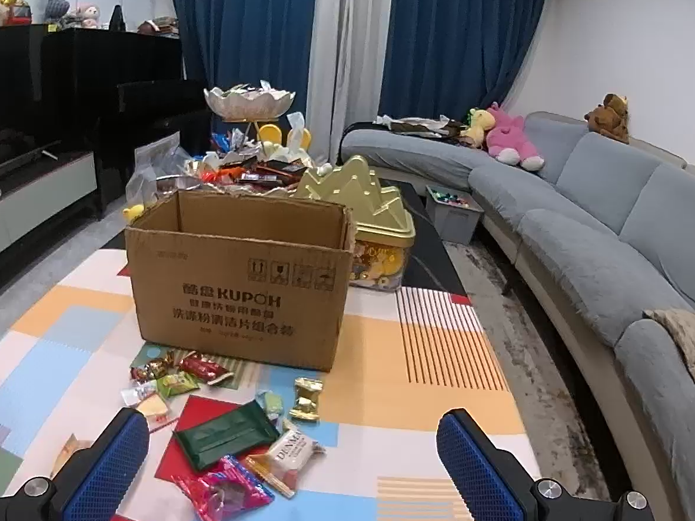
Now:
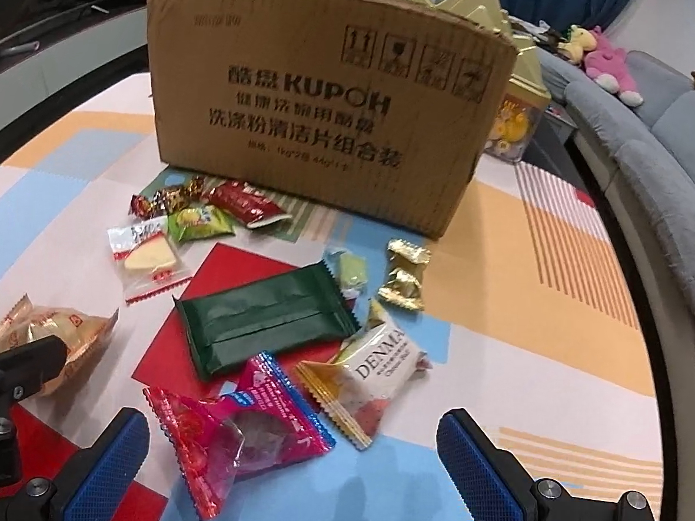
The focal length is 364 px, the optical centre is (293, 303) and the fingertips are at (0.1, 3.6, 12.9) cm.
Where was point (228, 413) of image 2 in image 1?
[213, 482]
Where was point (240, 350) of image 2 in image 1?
[214, 455]
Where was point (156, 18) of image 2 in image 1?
[132, 248]
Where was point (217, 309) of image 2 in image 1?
[197, 434]
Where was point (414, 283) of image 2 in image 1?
[310, 403]
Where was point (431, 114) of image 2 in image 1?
[304, 303]
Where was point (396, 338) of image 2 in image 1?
[297, 436]
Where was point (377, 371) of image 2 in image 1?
[288, 455]
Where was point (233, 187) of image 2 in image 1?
[194, 358]
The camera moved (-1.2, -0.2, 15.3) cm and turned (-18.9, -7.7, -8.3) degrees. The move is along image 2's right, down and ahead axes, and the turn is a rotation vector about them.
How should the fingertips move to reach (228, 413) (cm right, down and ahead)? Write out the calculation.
In image 1: (213, 482)
Lens distortion: too large to triangulate
Depth ≈ 13.2 cm
Right of the camera ≈ -2.5 cm
Down from the camera ≈ 4.2 cm
Offset = (right, down, depth) − fingertips = (-2.5, 4.2, 13.2) − (0.1, 3.6, 12.9) = (-2.6, 0.6, 0.3) cm
Between the fingers? maybe
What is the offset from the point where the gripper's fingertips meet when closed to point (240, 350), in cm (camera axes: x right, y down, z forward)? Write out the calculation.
In image 1: (214, 455)
Lens distortion: too large to triangulate
Depth ≈ 17.8 cm
Right of the camera = (x − centre x) × depth ÷ focal length = (240 − 293) × 17.8 ÷ 364 = -2.6 cm
Down from the camera = (y − centre y) × depth ÷ focal length = (350 − 303) × 17.8 ÷ 364 = 2.3 cm
Offset = (right, down, depth) − fingertips = (-2.6, 2.3, 17.8) − (0.1, 3.6, 12.9) = (-2.7, -1.3, 4.9) cm
Between the fingers? no
